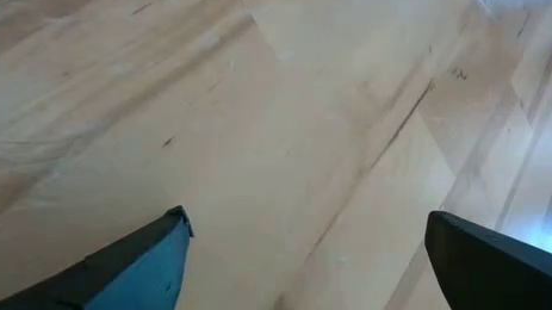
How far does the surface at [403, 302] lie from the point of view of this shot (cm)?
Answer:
About 15.7 cm.
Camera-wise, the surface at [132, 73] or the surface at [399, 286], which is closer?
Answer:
The surface at [132, 73].
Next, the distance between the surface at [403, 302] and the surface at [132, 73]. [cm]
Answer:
About 13.4 cm.
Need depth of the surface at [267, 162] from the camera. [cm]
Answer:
About 12.8 cm.
